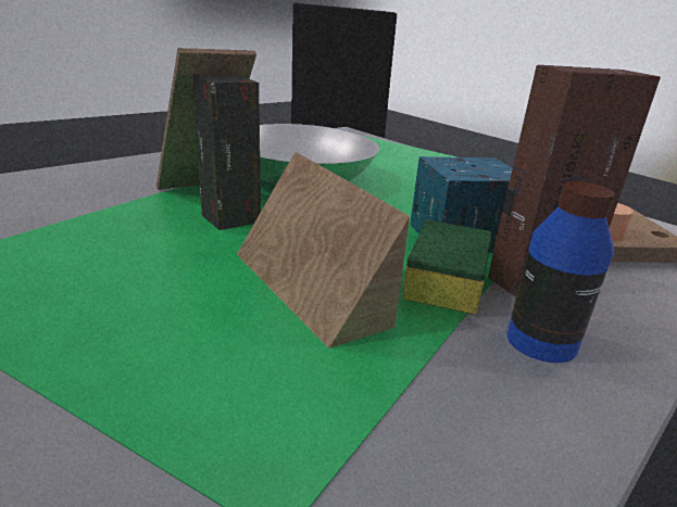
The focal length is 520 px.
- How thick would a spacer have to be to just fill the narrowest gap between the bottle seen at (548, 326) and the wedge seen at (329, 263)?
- 0.08 meters
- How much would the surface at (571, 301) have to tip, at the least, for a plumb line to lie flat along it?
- 0°
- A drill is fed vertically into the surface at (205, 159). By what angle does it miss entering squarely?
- 90°
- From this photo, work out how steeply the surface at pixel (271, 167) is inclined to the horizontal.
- 59°
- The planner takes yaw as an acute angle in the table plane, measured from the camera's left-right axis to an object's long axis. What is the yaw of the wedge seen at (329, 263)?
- 58°
